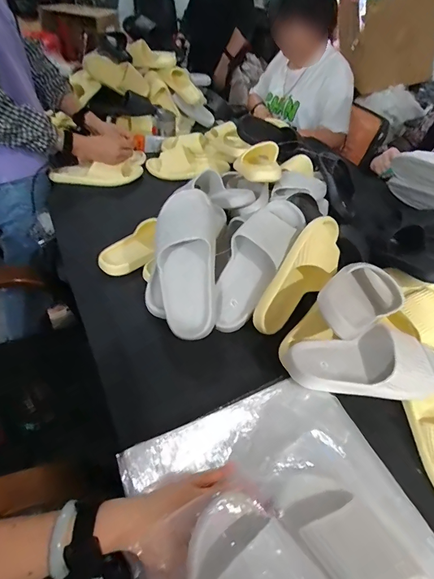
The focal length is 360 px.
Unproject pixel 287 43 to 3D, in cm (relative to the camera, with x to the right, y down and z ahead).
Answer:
(27.7, -96.0, 140.6)

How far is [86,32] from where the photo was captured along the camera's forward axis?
6.744 feet

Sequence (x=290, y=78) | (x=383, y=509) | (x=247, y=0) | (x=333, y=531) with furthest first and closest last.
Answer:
(x=247, y=0) → (x=290, y=78) → (x=383, y=509) → (x=333, y=531)

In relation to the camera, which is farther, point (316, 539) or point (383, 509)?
point (383, 509)

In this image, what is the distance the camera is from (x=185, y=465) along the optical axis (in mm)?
459

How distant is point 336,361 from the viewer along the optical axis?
55.9cm

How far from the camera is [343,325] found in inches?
20.84

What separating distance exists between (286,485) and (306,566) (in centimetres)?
11.6

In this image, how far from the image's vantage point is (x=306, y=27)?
4.542ft

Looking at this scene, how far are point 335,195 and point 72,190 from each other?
70.9cm

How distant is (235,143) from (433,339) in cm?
77.6

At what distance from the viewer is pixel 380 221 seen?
0.88 m

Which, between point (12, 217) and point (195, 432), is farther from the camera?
point (12, 217)

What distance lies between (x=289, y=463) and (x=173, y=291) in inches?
12.93

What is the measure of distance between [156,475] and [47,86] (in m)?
1.14

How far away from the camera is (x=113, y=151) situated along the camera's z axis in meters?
1.01

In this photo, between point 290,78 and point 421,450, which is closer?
point 421,450

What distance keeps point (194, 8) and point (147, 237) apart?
1756 millimetres

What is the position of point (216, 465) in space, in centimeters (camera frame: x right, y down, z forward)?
(-0.1, 22.8, 46.9)

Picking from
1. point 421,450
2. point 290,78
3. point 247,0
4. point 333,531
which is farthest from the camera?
point 247,0

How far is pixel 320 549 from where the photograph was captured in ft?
1.19

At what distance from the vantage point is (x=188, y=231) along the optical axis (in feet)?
2.14

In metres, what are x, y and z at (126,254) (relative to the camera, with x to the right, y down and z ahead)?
(-0.186, -0.073, 0.745)
